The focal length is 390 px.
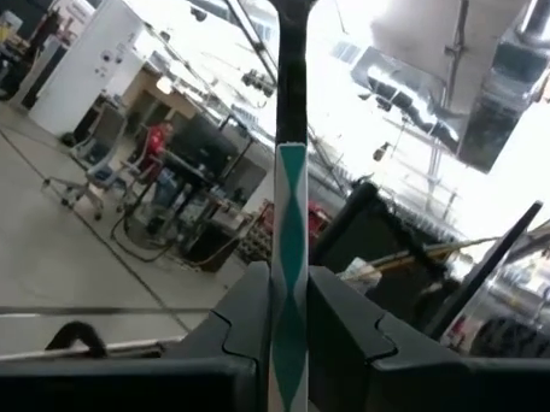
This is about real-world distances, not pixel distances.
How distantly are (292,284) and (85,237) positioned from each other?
11.725ft

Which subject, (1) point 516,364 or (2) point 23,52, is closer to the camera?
(1) point 516,364

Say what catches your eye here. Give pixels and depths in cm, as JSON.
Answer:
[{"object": "green-handled utensil", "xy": [291, 219], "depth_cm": 9.3}]

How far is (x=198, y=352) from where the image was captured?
0.059 metres

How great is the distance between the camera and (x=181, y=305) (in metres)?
3.348

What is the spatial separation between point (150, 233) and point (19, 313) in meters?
2.007

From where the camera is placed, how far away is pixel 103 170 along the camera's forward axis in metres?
3.779

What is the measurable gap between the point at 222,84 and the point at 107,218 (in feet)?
8.260

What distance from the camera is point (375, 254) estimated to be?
1266 millimetres

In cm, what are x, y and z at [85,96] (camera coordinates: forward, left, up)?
(515.8, 258.9, 148.6)

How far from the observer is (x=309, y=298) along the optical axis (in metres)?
0.094

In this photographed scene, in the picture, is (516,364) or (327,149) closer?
(516,364)

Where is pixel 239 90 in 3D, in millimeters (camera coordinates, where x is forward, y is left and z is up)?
(5318, 494, 1566)

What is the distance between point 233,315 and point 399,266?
49.37 inches

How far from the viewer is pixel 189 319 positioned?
3216 millimetres

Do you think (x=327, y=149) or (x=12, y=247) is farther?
(x=327, y=149)

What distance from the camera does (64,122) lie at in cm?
513.3

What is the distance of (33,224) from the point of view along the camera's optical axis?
287.1 centimetres
